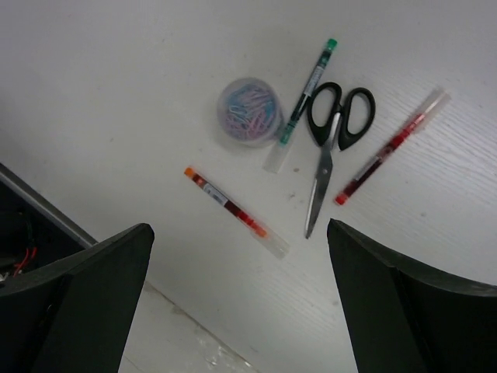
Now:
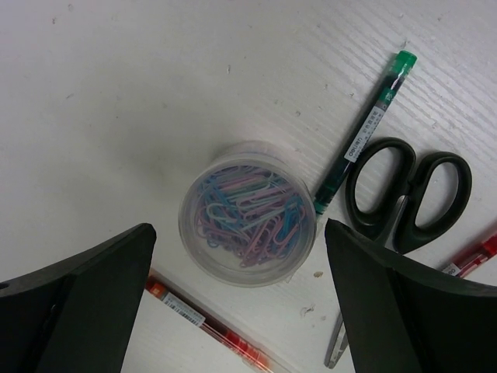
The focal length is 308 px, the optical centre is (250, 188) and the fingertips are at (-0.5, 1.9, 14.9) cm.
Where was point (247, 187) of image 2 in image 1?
[248, 95]
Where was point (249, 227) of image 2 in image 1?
[249, 116]
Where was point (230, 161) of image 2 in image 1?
[240, 83]
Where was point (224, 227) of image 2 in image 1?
[237, 119]
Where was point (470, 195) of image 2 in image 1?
[375, 111]
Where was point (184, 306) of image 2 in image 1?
[215, 191]
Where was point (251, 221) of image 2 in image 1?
[250, 112]
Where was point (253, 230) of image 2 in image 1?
[251, 118]
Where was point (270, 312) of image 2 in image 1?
[268, 198]
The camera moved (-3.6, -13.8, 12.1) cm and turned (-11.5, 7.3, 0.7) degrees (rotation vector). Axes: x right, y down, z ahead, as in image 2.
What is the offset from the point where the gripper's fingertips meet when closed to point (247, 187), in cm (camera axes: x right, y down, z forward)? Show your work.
Same point in image 1: (248, 95)
Lens distortion: small
With the camera's turn undone = (248, 95) rotated by (11.5, -7.3, -0.7) degrees = (205, 21)
Shift in y = 21 - 187 = -166 px
Pixels from centre = 21 - 188 = -167 px
Depth = (focal length * move down - pixels from centre * move ahead) / shift = (308 * (-13.8) - (-167) * 12.1) / (-166) = (-4250.4 - (-2020.7)) / (-166) = -2229.7 / (-166) = 13.4 cm
Right of the camera = (x - centre x) * depth / focal length = (247 - 250) * 13.4 / 308 = -0.1 cm
Down from the camera = (y - centre y) * depth / focal length = (187 - 188) * 13.4 / 308 = 0.0 cm
Offset = (right, down, depth) - fingertips = (-0.1, 0.0, 13.4) - (-0.5, 1.9, 14.9) = (0.4, -1.9, -1.5) cm
Between the fingers? no
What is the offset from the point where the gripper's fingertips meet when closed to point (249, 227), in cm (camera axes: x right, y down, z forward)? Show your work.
Same point in image 1: (249, 116)
Lens distortion: small
With the camera's turn undone = (249, 116) rotated by (11.5, -7.3, -0.7) degrees = (207, 46)
Shift in y = 46 - 227 = -181 px
Pixels from centre = 46 - 188 = -142 px
Depth = (focal length * move down - pixels from centre * move ahead) / shift = (308 * (-13.8) - (-142) * 12.1) / (-181) = (-4250.4 - (-1718.2)) / (-181) = -2532.2 / (-181) = 14.0 cm
Right of the camera = (x - centre x) * depth / focal length = (249 - 250) * 14.0 / 308 = 0.0 cm
Down from the camera = (y - centre y) * depth / focal length = (227 - 188) * 14.0 / 308 = 1.8 cm
Offset = (right, down, depth) - fingertips = (0.0, 1.8, 14.0) - (-0.5, 1.9, 14.9) = (0.5, -0.1, -0.9) cm
Between the fingers? yes
